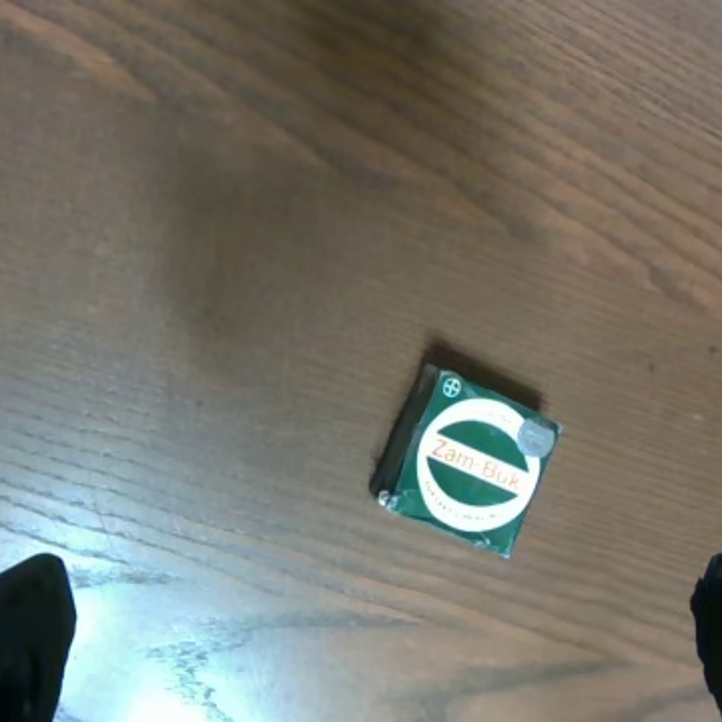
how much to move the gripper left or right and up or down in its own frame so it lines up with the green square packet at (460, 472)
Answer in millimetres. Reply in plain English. In the end effector's frame, pointing the fingers straight at the green square packet at (460, 472) calls for a shift of 34 millimetres right and 86 millimetres down.
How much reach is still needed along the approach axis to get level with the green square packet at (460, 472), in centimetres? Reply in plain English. The forward distance from the fingertips along the gripper's pointing direction to the green square packet at (460, 472) is 15.0 centimetres.
